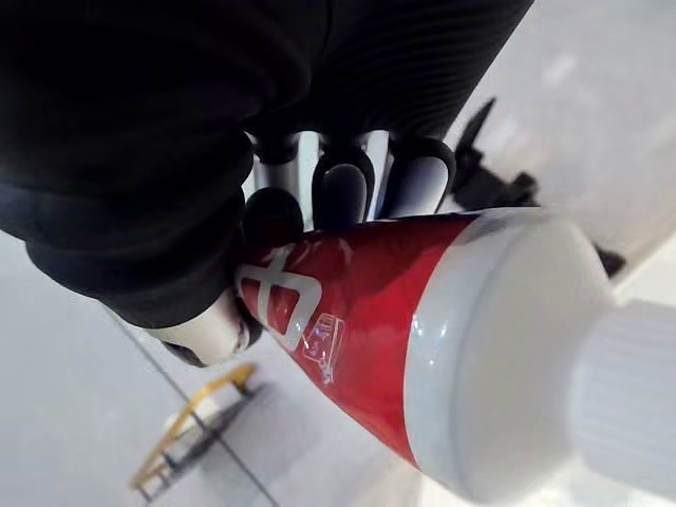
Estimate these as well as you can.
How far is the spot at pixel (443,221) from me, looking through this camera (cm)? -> 5.2 centimeters
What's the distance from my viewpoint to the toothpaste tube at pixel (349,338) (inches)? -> 2.2 inches
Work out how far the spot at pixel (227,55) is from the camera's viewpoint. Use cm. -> 4.3 centimeters
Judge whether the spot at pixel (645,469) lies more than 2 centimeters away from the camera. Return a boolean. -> True
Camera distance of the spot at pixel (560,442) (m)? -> 0.044 meters
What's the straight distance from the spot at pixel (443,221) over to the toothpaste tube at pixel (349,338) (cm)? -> 2.5 centimeters
